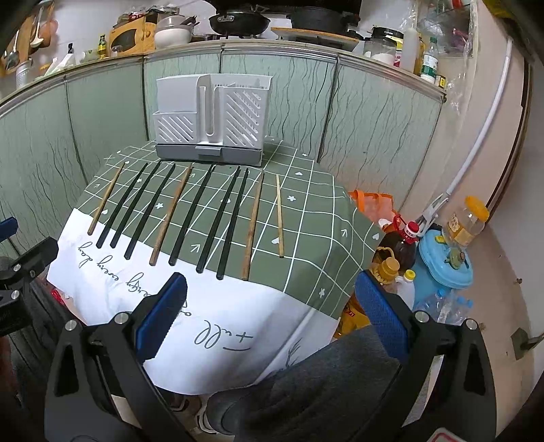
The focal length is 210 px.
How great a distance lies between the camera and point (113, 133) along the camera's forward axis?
702 millimetres

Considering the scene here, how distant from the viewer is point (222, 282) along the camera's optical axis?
0.720 feet

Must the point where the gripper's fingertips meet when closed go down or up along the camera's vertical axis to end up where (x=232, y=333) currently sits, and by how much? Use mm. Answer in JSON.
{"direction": "down", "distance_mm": 79}

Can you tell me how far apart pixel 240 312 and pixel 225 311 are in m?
0.01

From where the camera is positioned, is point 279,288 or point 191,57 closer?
point 279,288

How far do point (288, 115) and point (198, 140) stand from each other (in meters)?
0.47

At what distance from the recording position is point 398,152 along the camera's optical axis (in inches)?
27.06

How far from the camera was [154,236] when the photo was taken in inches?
9.98

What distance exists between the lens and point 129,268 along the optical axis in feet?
0.69

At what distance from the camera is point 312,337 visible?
0.28 meters

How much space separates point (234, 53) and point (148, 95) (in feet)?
1.65

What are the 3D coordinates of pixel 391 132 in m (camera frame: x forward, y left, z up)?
(0.649, -0.461, 0.322)

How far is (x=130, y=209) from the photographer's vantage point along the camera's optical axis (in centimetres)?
28.5

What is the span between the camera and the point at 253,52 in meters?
0.60

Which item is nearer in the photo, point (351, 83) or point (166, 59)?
point (351, 83)

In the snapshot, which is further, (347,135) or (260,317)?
(347,135)

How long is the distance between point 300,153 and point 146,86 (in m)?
0.89

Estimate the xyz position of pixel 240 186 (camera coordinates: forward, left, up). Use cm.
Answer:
(35.7, 5.1, 5.3)

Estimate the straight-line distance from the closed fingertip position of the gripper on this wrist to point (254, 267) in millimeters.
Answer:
115

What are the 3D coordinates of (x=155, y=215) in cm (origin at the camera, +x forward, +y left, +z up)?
(28.3, 17.3, 0.3)

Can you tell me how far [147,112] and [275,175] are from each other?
911mm

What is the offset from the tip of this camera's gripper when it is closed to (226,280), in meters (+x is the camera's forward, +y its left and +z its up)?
(0.092, 0.049, -0.033)

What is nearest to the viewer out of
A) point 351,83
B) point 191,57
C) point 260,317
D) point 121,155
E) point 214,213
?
point 260,317

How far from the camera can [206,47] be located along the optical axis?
610 millimetres

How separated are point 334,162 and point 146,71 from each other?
997 mm

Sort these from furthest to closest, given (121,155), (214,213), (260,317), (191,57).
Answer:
1. (191,57)
2. (121,155)
3. (214,213)
4. (260,317)

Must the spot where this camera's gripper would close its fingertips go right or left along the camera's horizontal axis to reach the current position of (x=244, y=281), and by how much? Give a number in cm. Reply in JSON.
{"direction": "left", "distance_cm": 2.9}
